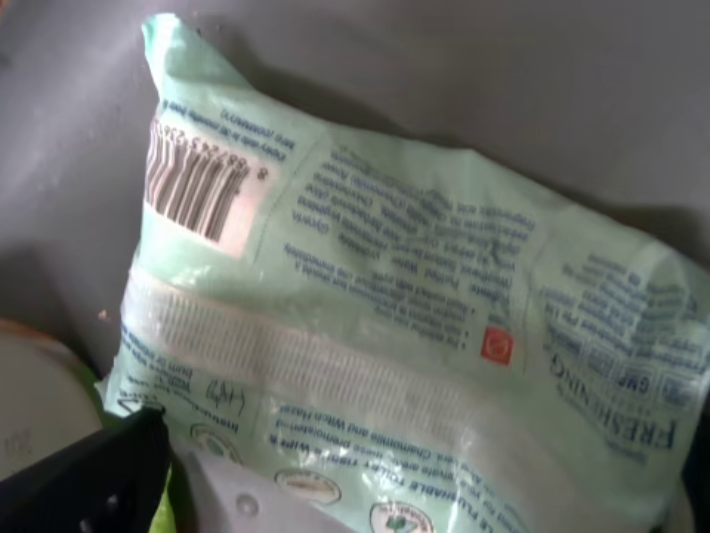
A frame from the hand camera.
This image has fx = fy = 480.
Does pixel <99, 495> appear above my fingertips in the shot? No.
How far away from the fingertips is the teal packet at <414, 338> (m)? Distance is 0.026 m.
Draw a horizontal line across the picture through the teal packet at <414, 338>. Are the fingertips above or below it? The fingertips appear below the teal packet at <414, 338> in the picture.
